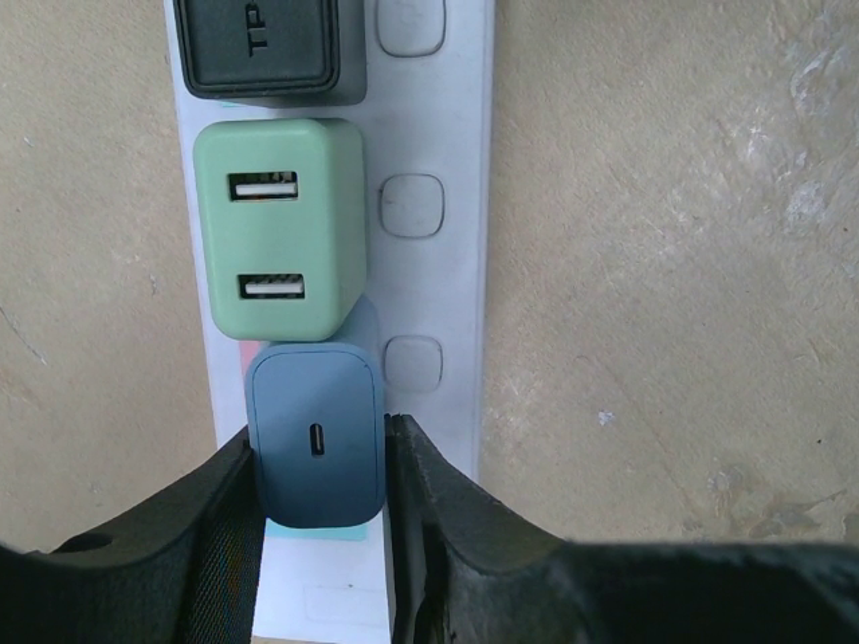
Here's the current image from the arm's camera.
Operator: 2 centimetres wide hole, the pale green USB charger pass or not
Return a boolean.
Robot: False
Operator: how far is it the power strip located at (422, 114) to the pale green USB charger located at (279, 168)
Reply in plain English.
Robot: Approximately 4.9 centimetres.
